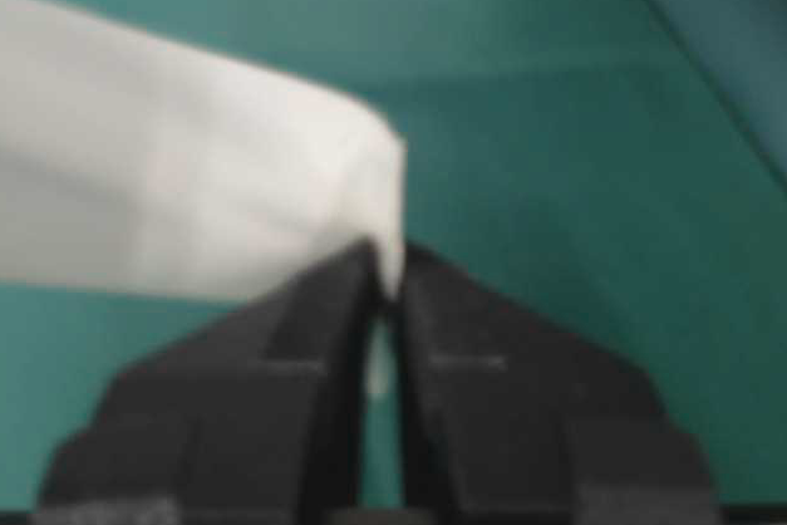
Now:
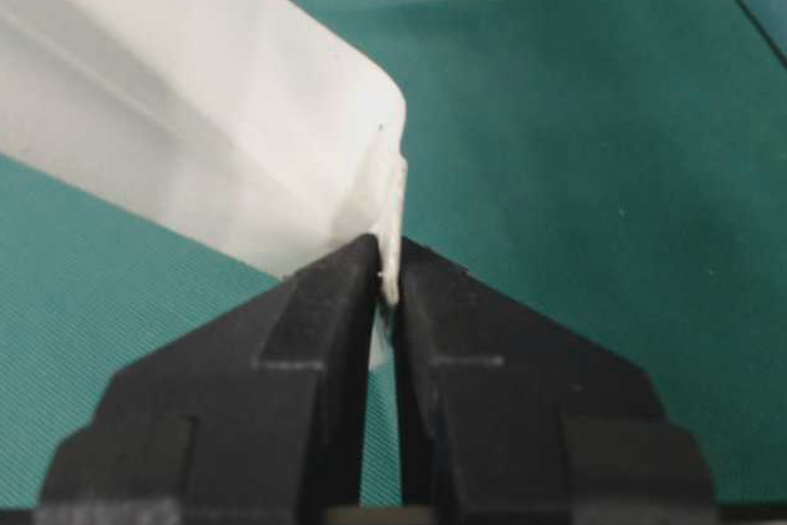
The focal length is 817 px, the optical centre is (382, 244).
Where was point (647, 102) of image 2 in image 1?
[626, 181]
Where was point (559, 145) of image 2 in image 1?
[543, 220]
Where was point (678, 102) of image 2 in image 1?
[656, 181]
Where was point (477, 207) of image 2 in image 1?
hidden
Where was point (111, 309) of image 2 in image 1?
hidden
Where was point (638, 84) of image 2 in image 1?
[618, 164]
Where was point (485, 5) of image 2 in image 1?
[475, 85]
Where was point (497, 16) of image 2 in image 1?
[487, 96]
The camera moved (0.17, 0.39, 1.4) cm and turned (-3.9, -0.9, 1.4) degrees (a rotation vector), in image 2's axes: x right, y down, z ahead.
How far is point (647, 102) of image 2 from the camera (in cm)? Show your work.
Same point in image 1: (626, 181)
Lens distortion: small
Without the rotation = (626, 181) rotated by (3.9, 0.9, -1.4) degrees = (640, 118)
Shift in y = 118 - 102 = 16 px
Pixels from centre = 118 - 244 = -126 px
Depth = (focal length · move down - pixels from centre · move ahead) / shift = (817 · 0.39 - (-126) · 1.4) / 16 = (318.63 - (-176.4)) / 16 = 495.03 / 16 = 30.9 cm
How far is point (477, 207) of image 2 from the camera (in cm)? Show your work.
Same point in image 1: hidden, so can't triangulate
Estimated depth ≈ 28.0 cm
